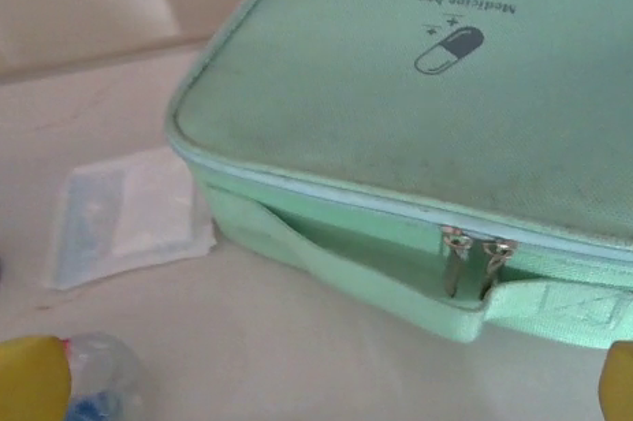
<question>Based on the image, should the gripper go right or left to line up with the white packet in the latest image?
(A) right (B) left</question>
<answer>B</answer>
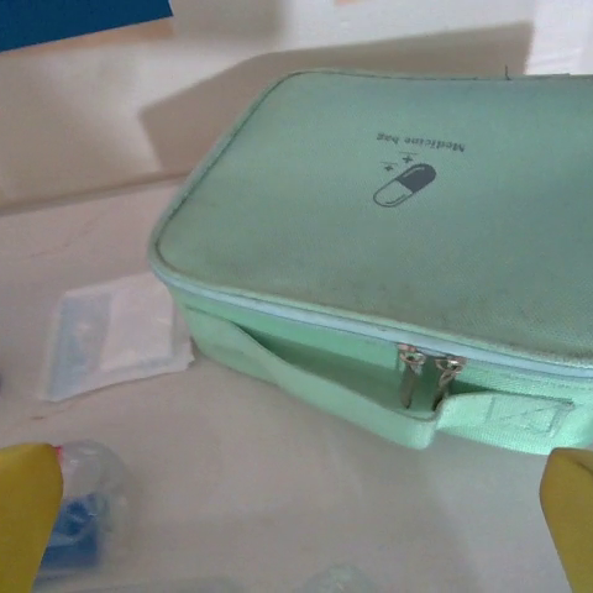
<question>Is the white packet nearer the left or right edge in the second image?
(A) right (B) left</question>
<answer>B</answer>
